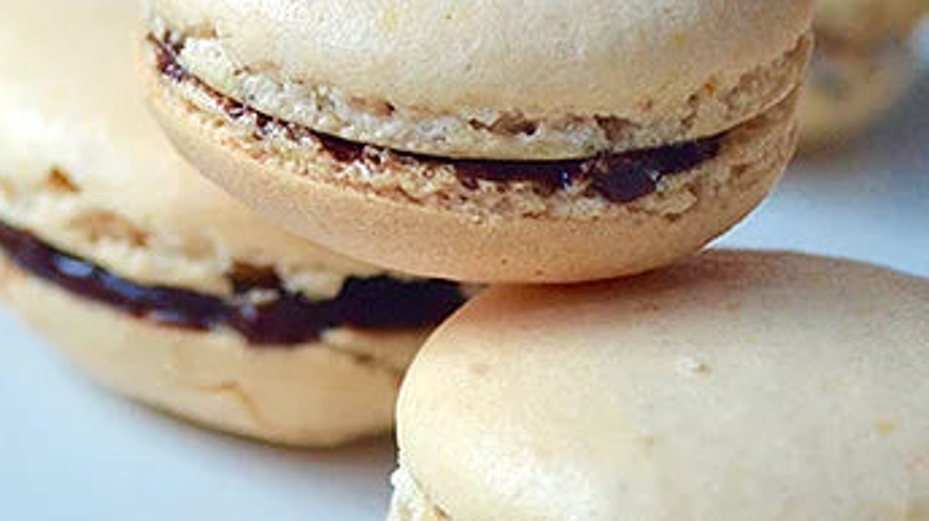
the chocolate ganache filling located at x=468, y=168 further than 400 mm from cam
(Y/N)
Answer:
N
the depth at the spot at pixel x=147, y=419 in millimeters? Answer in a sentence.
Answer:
Relative to the camera, the spot at pixel x=147, y=419 sits at a depth of 298 mm.
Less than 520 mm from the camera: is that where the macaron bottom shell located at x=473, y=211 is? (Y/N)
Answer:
Y
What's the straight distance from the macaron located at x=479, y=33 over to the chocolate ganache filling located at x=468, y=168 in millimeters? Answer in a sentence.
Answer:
Measured in 3D, the distance from the macaron located at x=479, y=33 to the chocolate ganache filling located at x=468, y=168 is 9 mm.
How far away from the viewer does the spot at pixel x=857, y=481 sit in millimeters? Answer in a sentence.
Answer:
The camera is separated from the spot at pixel x=857, y=481 by 250 mm.
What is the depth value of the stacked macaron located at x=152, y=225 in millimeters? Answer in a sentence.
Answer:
The stacked macaron located at x=152, y=225 lies at roughly 288 mm from the camera.
